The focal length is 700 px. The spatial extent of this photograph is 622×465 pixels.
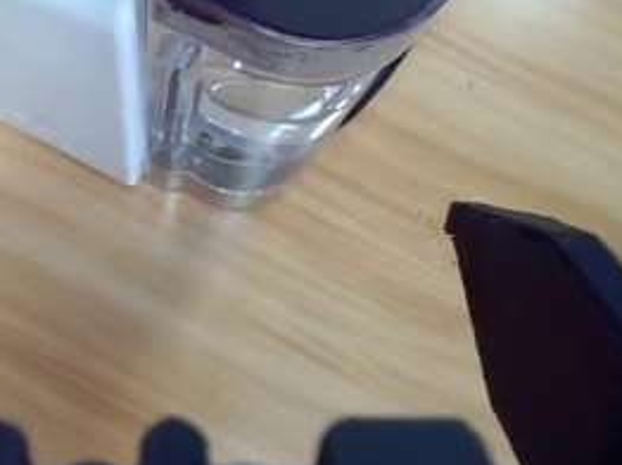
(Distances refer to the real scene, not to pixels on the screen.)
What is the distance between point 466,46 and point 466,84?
0.068 ft

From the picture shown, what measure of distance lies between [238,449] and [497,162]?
0.19 metres

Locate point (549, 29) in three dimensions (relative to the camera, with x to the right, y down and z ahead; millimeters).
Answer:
(119, -103, 393)

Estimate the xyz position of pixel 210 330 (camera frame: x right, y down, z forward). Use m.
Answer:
(-0.045, 0.045, 0.317)

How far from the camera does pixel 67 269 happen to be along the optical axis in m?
0.31

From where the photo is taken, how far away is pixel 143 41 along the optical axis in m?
0.20

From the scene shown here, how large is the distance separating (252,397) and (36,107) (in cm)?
15.7

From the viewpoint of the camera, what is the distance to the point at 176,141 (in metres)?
0.27

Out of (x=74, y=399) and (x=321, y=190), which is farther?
(x=321, y=190)

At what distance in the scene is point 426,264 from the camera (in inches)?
13.73

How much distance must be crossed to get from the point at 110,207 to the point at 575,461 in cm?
26.4

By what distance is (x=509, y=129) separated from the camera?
37.5 cm

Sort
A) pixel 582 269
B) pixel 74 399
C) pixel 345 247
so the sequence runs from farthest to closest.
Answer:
pixel 345 247
pixel 74 399
pixel 582 269

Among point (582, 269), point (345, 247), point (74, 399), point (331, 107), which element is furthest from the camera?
point (345, 247)

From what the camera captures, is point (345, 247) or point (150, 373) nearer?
point (150, 373)

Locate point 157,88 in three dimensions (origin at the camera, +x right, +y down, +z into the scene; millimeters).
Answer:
(-50, -48, 231)

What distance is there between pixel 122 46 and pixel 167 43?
1.3cm

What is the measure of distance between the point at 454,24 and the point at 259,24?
0.23 metres

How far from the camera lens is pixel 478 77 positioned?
14.90 inches

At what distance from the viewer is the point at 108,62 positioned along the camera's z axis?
206 mm

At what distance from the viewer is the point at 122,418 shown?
298mm

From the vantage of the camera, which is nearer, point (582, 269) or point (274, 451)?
point (582, 269)

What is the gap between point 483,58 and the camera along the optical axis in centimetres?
38.1
